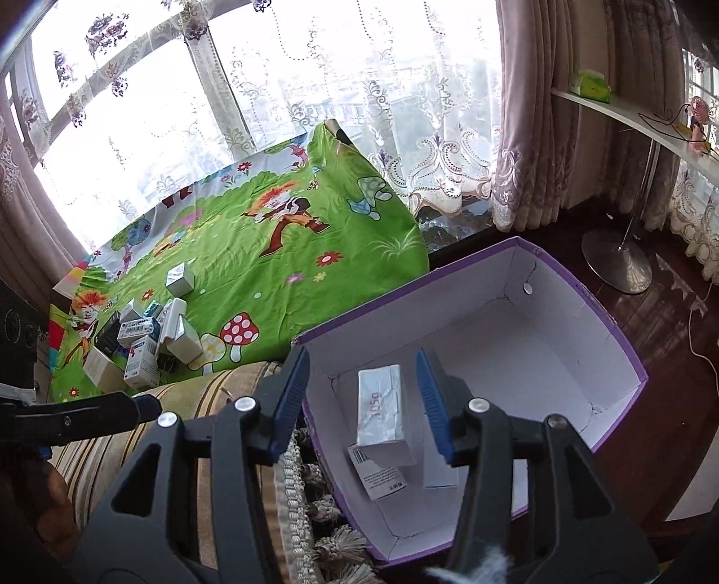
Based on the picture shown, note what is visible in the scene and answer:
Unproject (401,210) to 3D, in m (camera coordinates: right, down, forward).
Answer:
(0.053, -0.097, 0.377)

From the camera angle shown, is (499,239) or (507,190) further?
(499,239)

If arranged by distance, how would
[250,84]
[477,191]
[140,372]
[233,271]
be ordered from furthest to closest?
1. [477,191]
2. [250,84]
3. [233,271]
4. [140,372]

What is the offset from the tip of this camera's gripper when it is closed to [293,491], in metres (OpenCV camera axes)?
(-0.047, 0.101, 0.006)

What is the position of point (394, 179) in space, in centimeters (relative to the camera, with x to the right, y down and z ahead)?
(10.8, -35.2, 92.6)

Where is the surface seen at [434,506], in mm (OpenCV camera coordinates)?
(75, 243, 215)

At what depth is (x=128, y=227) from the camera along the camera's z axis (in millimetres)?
624

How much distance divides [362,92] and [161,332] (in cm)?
77.8

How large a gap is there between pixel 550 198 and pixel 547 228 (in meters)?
0.207

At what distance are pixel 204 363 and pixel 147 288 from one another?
0.321 m

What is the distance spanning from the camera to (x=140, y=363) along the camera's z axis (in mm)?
258

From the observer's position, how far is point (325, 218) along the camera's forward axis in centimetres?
44.0

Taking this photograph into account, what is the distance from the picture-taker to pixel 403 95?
0.721 meters

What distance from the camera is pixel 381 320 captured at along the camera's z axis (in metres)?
0.307

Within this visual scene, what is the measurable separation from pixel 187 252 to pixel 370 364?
1.449 ft

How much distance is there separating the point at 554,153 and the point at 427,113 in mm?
505

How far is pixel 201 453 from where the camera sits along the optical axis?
0.192 feet

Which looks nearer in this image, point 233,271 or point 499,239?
point 233,271

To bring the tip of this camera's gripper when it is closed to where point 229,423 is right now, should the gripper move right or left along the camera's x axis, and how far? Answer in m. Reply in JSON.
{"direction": "left", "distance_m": 0.038}

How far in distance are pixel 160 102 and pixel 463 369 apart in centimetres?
94.1

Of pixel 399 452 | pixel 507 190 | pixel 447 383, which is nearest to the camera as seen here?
pixel 447 383

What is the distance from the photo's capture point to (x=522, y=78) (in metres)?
0.577

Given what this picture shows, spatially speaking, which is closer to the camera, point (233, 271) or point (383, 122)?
point (233, 271)

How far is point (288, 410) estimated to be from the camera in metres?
0.080

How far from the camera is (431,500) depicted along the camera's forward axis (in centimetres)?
22.0

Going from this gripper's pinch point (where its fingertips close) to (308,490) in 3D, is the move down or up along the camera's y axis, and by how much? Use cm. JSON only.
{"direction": "down", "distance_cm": 11.7}

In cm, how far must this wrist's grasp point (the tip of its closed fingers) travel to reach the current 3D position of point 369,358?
21.9
